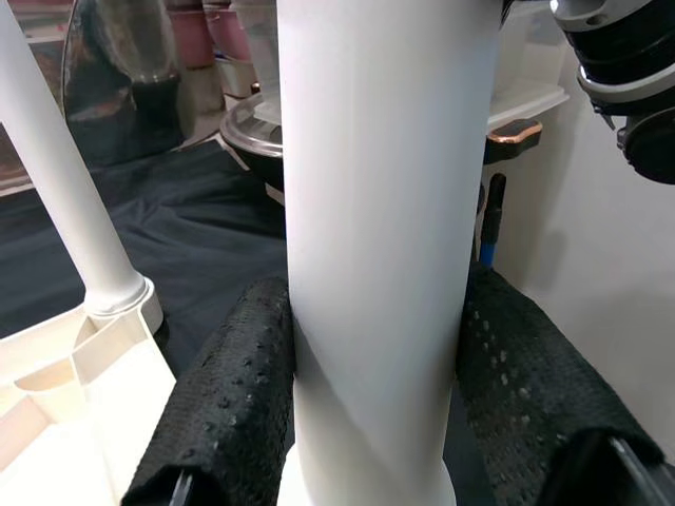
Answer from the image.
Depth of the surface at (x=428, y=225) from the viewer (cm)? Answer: 7.0 centimetres
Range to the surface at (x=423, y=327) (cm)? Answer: 7.6 centimetres
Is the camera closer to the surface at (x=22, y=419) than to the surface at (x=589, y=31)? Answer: no
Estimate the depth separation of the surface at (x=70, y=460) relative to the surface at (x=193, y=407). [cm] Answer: 20.3 centimetres
